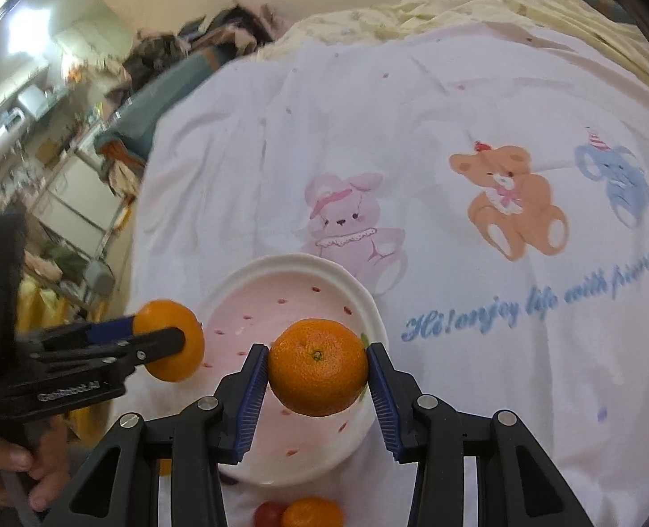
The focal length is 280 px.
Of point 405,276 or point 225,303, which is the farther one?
point 225,303

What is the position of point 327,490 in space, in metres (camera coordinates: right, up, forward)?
(0.003, -0.168, 0.154)

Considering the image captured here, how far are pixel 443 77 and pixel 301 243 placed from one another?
0.33 metres

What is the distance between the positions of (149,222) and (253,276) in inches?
10.54

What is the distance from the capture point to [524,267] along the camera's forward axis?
0.17m

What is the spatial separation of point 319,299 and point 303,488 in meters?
0.16

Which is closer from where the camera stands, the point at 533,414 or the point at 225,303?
the point at 533,414

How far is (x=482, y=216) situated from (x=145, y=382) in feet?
1.26

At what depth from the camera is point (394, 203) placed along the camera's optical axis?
0.25 m

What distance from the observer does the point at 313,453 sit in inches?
6.36

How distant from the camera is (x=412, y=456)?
0.191 feet

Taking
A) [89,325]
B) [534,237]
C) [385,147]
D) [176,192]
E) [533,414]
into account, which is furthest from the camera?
[176,192]

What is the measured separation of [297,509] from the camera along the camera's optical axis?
0.13 meters

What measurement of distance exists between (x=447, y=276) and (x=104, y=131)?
558 millimetres

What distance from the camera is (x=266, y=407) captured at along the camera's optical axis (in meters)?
0.21

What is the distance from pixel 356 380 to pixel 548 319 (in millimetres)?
161

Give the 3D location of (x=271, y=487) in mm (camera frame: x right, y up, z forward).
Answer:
(-42, -181, 166)

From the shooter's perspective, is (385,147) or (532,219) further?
(385,147)

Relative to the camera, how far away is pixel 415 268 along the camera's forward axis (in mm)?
213

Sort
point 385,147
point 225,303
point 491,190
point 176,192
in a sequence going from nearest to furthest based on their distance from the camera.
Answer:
point 491,190 → point 225,303 → point 385,147 → point 176,192

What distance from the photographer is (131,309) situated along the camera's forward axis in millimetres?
295

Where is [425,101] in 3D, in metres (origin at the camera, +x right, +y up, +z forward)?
(0.134, 0.218, 0.304)

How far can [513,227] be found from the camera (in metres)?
0.19
